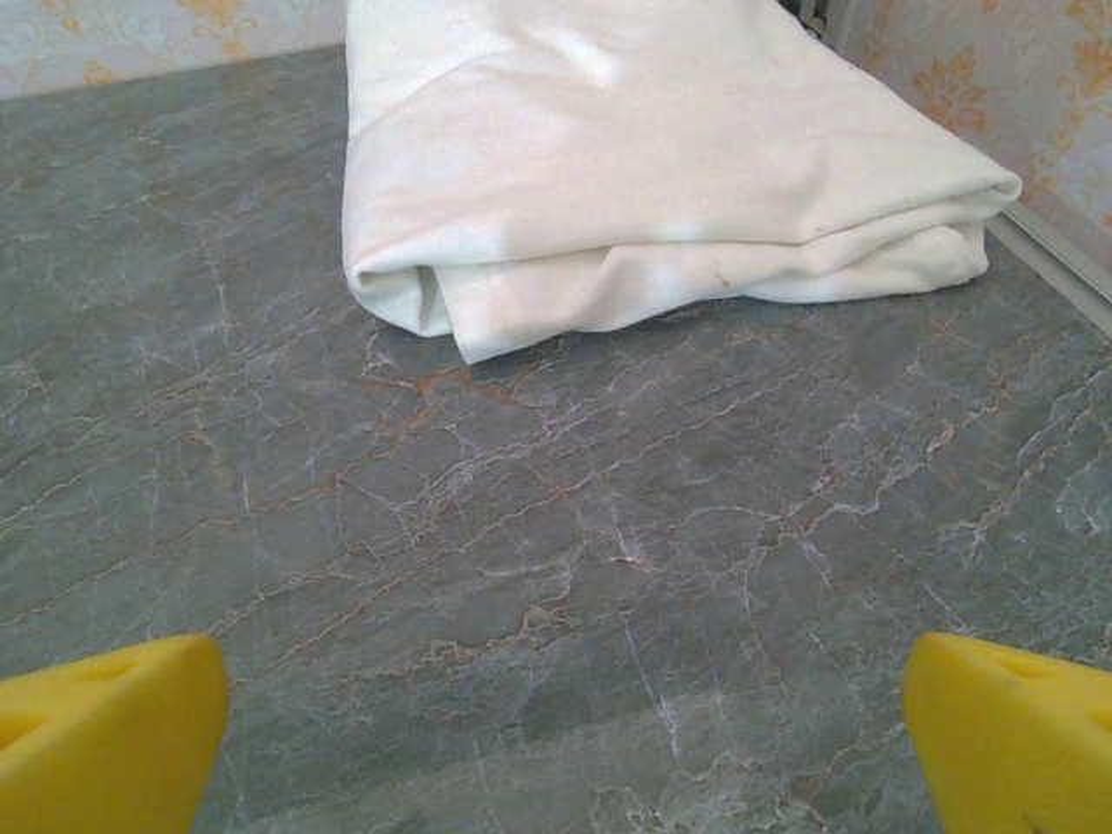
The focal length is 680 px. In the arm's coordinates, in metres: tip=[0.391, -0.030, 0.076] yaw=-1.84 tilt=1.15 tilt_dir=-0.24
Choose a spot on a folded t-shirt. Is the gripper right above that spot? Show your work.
Folded t-shirt: at (643, 165)
Spot straight below the gripper: (584, 770)
Offset right in the picture ~ 0.024 m
Offset up in the picture ~ 0.181 m
Picture right, in the arm's axes = (cos(yaw), sin(yaw)) = (cos(-1.84), sin(-1.84)) = (-0.266, -0.964)
Picture up, in the arm's axes = (-sin(yaw), cos(yaw)) = (0.964, -0.266)
Move = offset right * picture right + offset up * picture up = 0.024 * (-0.266, -0.964) + 0.181 * (0.964, -0.266) = (0.168, -0.071) m
Goal = tip + move = (0.391, -0.030) + (0.168, -0.071) = (0.559, -0.101) m
Distance to move = sqrt(0.168**2 + (-0.071)**2) = 0.182 m
Lined up (within 0.02 m)? 0.182 >= 0.02, so no
